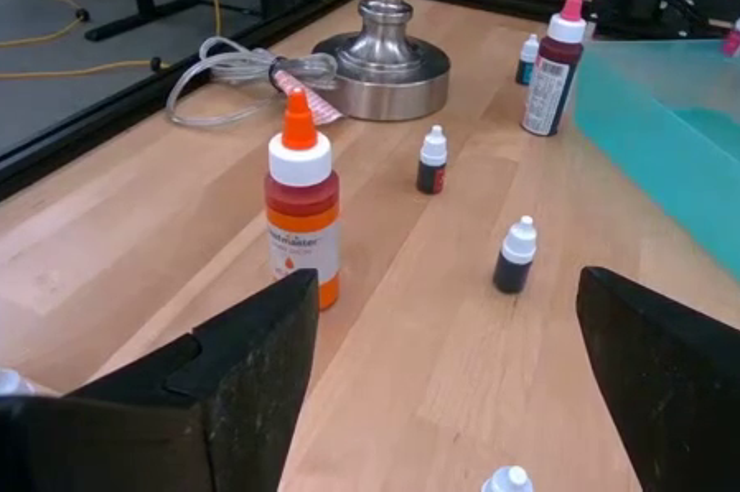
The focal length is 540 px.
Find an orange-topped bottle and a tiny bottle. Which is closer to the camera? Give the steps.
Orange-topped bottle: pixel (299, 180), depth ≈ 23.3 cm
Tiny bottle: pixel (435, 143), depth ≈ 35.8 cm
Compare the depths: 23.3 < 35.8
Closer to the camera: orange-topped bottle
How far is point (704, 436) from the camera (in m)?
0.069
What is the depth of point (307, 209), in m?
0.240
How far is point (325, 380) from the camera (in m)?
0.253
